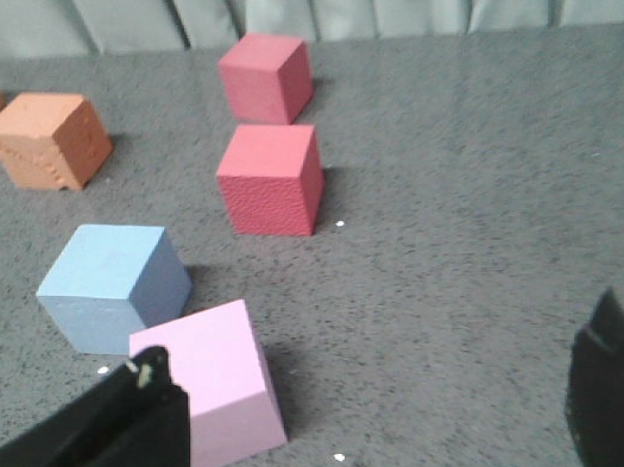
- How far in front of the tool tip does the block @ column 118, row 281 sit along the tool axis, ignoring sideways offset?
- 21.2 cm forward.
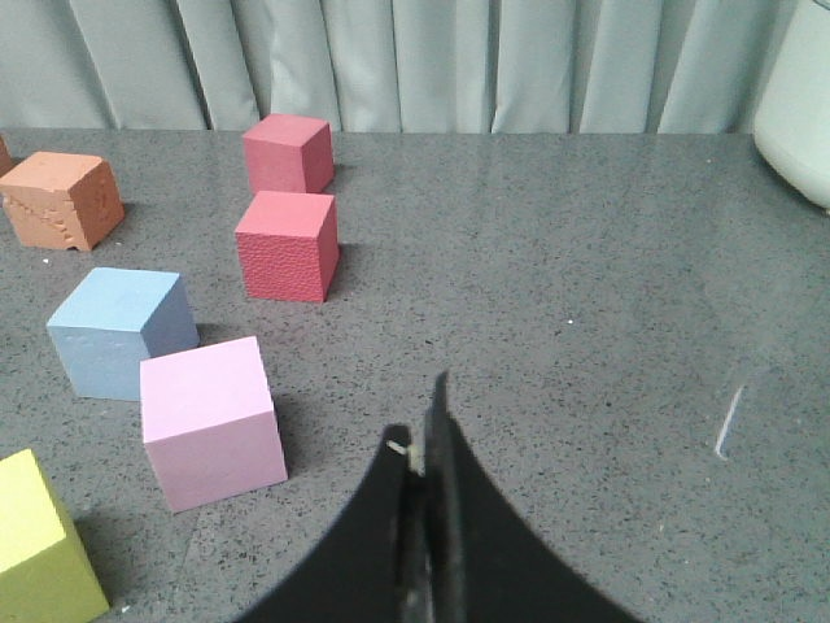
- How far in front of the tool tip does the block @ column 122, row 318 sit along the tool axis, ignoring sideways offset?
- 25.2 cm forward.
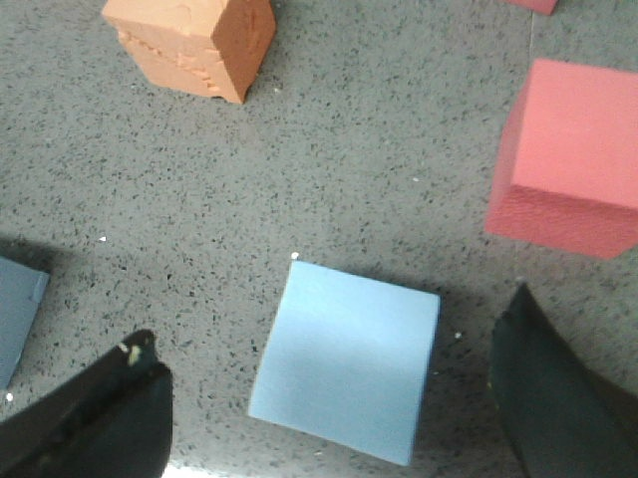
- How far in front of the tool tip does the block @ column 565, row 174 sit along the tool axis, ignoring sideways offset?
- 8.8 cm forward.
